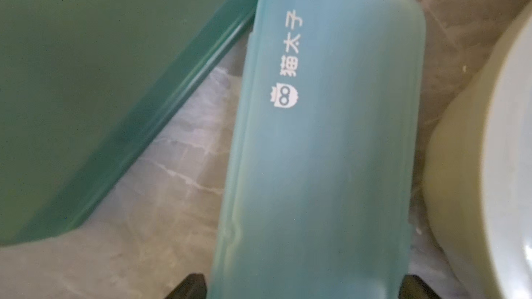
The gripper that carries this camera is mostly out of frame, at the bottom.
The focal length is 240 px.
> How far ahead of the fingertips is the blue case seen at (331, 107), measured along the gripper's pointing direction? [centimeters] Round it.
About 3 cm.
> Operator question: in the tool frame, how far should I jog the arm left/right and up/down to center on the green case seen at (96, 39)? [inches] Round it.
It's 3 in to the left and 3 in up in the gripper's frame.
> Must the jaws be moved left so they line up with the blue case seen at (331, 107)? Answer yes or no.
no
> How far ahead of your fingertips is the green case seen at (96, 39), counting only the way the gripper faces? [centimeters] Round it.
Around 4 cm to go.
